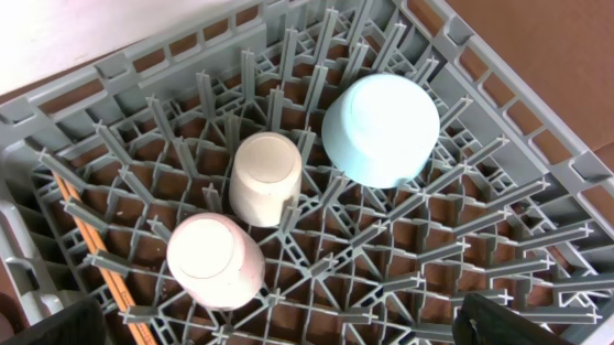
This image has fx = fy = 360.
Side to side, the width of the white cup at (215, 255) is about 58 millimeters.
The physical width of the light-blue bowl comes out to 109 millimeters.
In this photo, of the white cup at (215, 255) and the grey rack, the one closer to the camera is the white cup.
